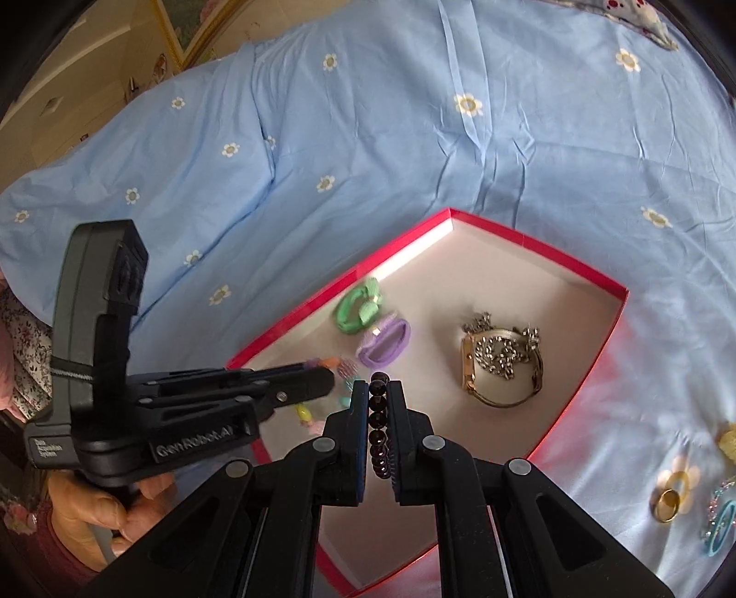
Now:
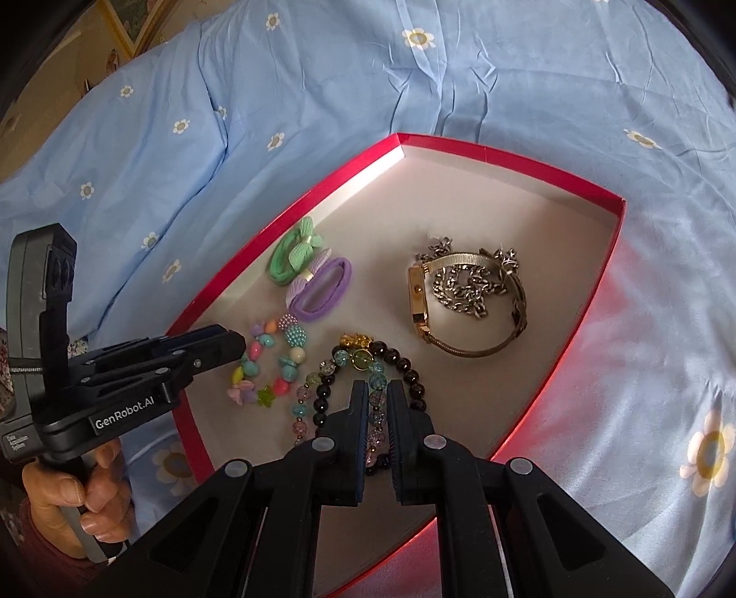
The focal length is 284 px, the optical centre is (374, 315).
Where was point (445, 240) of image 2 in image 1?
[486, 315]
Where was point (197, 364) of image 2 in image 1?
[281, 397]
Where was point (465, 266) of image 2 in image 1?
[500, 338]
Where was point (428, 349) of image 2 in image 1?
[469, 400]
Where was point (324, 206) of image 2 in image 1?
[385, 267]
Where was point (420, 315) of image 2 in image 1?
[469, 376]
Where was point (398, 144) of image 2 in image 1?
[449, 217]
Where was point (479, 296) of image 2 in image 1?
[509, 362]
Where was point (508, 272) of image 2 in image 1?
[533, 347]
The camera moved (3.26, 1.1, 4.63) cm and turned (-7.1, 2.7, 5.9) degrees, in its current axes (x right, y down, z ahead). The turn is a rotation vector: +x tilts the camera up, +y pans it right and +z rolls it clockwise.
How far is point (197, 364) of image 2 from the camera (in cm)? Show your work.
Same point in image 1: (281, 397)
Lens distortion: too large to triangulate
Depth ≈ 13.5 cm
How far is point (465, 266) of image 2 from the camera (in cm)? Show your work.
Same point in image 1: (500, 338)
Lens distortion: too large to triangulate
Depth ≈ 15.2 cm
